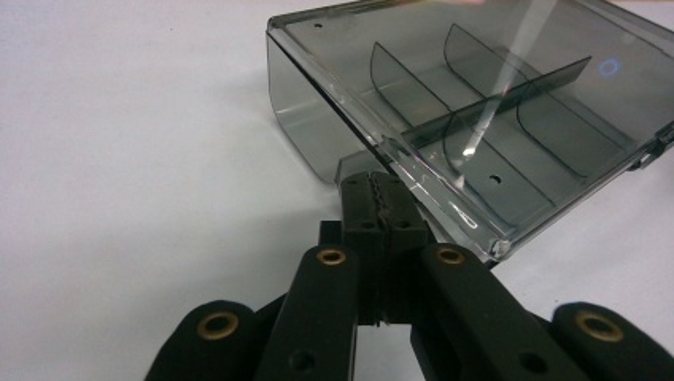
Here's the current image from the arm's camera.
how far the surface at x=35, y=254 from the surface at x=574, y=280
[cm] 20.4
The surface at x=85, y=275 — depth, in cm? 11.7
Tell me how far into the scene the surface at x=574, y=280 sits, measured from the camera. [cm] 14.1
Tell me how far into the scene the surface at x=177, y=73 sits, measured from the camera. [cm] 18.3
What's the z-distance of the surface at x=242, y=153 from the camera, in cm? 15.7
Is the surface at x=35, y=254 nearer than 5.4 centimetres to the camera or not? Nope
